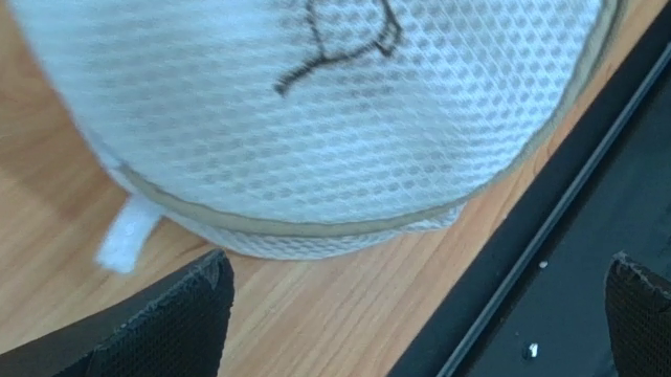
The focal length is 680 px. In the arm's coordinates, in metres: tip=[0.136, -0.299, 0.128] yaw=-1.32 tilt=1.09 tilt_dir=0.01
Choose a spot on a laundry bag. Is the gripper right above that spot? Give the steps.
Laundry bag: pixel (319, 35)
Where the gripper would land: (286, 283)
Error right in the picture ≈ -0.016 m, ignoring height (the point only appears right of the landing spot because of the viewpoint)
Error up in the picture ≈ 0.063 m
Picture right, in the arm's axes = (cos(yaw), sin(yaw)) = (cos(-1.32), sin(-1.32)) = (0.248, -0.969)
Picture up, in the arm's axes = (-sin(yaw), cos(yaw)) = (0.969, 0.248)
Move = error right · picture right + error up · picture up = -0.016 · (0.248, -0.969) + 0.063 · (0.969, 0.248) = (0.057, 0.031) m
New position = tip + move = (0.136, -0.299) + (0.057, 0.031) = (0.193, -0.268) m
Distance to move = √(0.057² + 0.031²) = 0.065 m
Lined up (within 0.02 m)? 0.065 ≥ 0.02, so no
